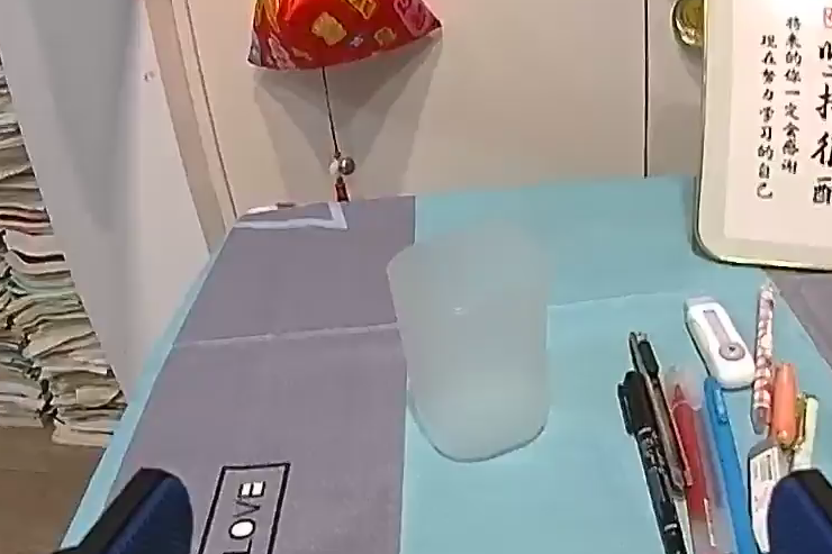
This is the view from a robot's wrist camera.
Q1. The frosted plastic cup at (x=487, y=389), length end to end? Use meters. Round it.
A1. Somewhere around 0.12 m.

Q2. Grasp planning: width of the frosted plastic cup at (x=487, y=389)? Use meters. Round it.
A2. About 0.07 m across.

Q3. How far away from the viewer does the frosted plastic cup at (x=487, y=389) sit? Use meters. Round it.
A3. Estimated at 0.32 m.

